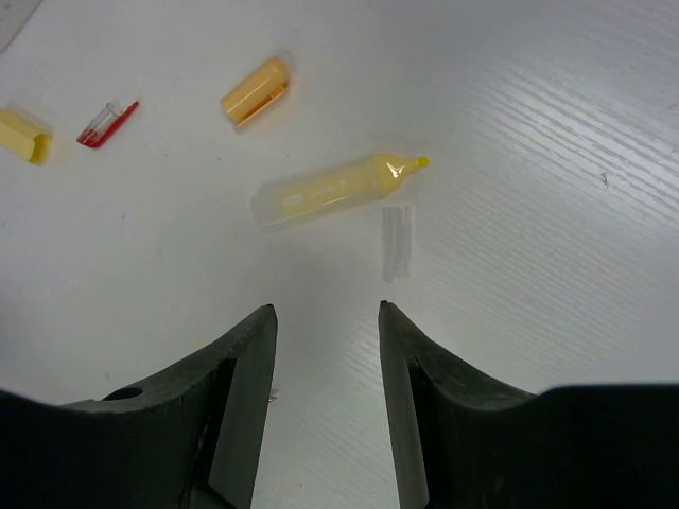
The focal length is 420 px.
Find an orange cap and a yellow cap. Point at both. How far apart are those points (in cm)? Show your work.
Orange cap: pixel (256, 90), depth ~ 22.7 cm
Yellow cap: pixel (23, 135), depth ~ 27.1 cm
Gap across the image ~ 16.2 cm
Depth gap = 27.1 - 22.7 = 4.4 cm
Total distance = sqrt(gap across the image**2 + depth gap**2) = sqrt(16.2**2 + 4.4**2) = 16.8 cm
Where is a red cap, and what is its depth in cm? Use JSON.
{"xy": [106, 123], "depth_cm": 27.1}
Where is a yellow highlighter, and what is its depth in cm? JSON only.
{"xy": [329, 189], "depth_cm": 23.4}
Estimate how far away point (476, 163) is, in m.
0.220
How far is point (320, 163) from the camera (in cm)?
24.1
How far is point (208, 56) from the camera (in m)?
0.248
